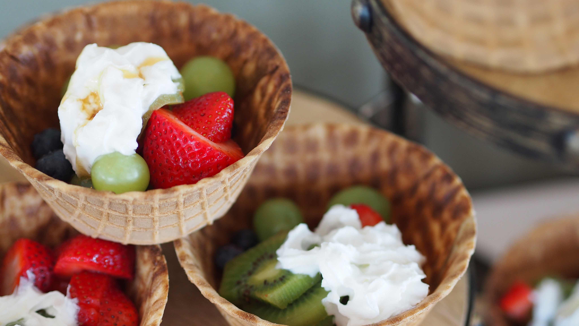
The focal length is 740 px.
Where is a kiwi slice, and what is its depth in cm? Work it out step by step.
Pixel: (263, 276)
Endpoints: (223, 275), (321, 279)
Span in pixels = √((321 − 223)² + (279 − 275)²) = 98 px
Real span ≈ 3.5 cm
Depth = focal length × real span / span in pixels = 740 × 3.5 / 98 = 26.4 cm
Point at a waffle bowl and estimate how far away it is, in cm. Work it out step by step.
Pixel: (331, 173)
Endpoints: (173, 242), (470, 198)
Span in pixels = √((470 − 173)² + (242 − 198)²) = 300 px
Real span ≈ 12.7 cm
Depth = focal length × real span / span in pixels = 740 × 12.7 / 300 = 31.3 cm
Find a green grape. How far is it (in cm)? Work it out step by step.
Pixel: (364, 199)
Endpoints: (336, 194), (389, 206)
Span in pixels = √((389 − 336)² + (206 − 194)²) = 54 px
Real span ≈ 2.3 cm
Depth = focal length × real span / span in pixels = 740 × 2.3 / 54 = 31.5 cm
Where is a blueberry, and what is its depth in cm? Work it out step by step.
Pixel: (55, 166)
Endpoints: (40, 158), (72, 174)
Span in pixels = √((72 − 40)² + (174 − 158)²) = 36 px
Real span ≈ 1.2 cm
Depth = focal length × real span / span in pixels = 740 × 1.2 / 36 = 24.7 cm
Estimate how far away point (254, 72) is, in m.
0.279
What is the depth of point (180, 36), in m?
0.294
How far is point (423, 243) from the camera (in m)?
0.300
